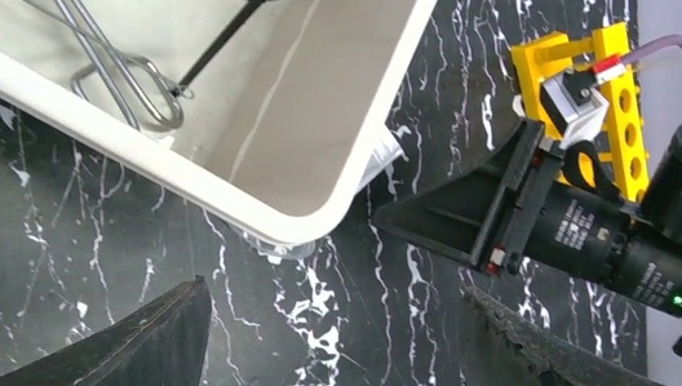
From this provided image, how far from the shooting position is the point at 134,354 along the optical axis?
3.72 inches

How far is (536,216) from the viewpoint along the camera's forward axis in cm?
35.3

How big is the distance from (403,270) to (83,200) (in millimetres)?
258

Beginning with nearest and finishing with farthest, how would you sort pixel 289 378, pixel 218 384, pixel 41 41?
pixel 41 41
pixel 218 384
pixel 289 378

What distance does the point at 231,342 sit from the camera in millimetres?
379

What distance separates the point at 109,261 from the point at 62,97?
0.17 metres

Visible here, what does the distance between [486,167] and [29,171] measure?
27.4cm

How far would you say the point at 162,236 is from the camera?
352 millimetres

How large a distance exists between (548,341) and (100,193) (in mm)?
295

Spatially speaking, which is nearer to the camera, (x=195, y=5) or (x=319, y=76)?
(x=319, y=76)

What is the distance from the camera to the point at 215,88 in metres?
0.37

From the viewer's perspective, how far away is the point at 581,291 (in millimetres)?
627

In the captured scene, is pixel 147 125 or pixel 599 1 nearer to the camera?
pixel 147 125

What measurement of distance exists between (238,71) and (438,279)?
0.25 meters

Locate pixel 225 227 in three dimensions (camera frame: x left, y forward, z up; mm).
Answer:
(78, 377, -24)

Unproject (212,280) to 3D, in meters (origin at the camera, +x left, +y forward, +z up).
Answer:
(0.086, 0.372, -0.059)

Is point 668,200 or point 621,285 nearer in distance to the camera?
point 668,200

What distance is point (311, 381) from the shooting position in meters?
0.42

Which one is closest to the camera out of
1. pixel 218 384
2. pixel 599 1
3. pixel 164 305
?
pixel 164 305

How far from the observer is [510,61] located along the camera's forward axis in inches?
21.74

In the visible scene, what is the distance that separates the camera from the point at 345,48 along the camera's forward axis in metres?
0.31

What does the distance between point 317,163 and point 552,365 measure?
197 mm

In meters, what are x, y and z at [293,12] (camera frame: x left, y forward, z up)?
(0.031, 0.378, 0.120)
